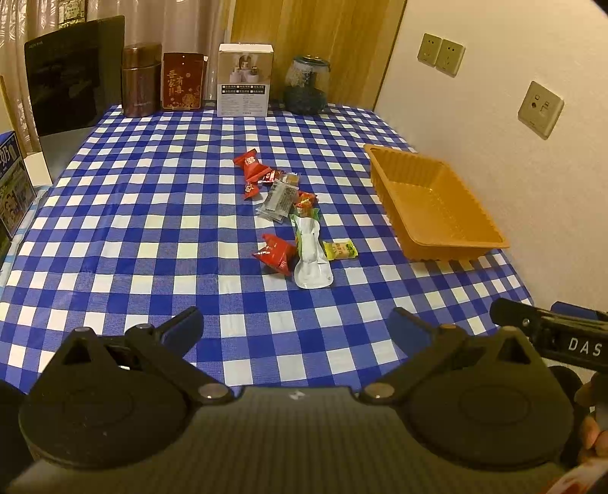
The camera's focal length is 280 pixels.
In the depth comparison of point (265,117) and point (320,347), the closer one is point (320,347).
Relative to the camera, point (222,364) sits at a depth of 258 mm.
Point (320,347) lies at a distance from point (262,147) of about 435 mm.
Point (262,147) is at a depth of 577 mm.
From the viewpoint of this photo, point (98,48) is 560 mm away.
Seen from the camera, point (323,54) lies at a depth of 718 mm.
